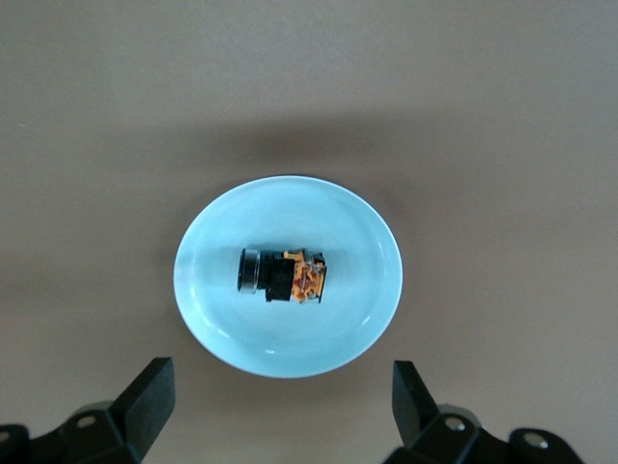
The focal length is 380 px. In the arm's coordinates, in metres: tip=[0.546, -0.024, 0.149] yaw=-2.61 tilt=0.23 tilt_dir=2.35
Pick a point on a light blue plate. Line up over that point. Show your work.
Light blue plate: at (277, 338)
Going straight down, the gripper lands at: (285, 243)
Gap right in the picture ≈ -0.010 m
Gap up in the picture ≈ -0.095 m
Picture right, in the arm's axes = (cos(yaw), sin(yaw)) = (cos(-2.61), sin(-2.61)) = (-0.862, -0.507)
Picture up, in the arm's axes = (-sin(yaw), cos(yaw)) = (0.507, -0.862)
Move = gap right × picture right + gap up × picture up = -0.010 × (-0.862, -0.507) + (-0.095) × (0.507, -0.862) = (-0.040, 0.087) m
New position = tip + move = (0.546, -0.024) + (-0.040, 0.087) = (0.506, 0.063) m
Length of the move = √((-0.040)² + 0.087²) = 0.096 m
Lined up before moving (within 0.02 m)? 0.096 ≥ 0.02, so no
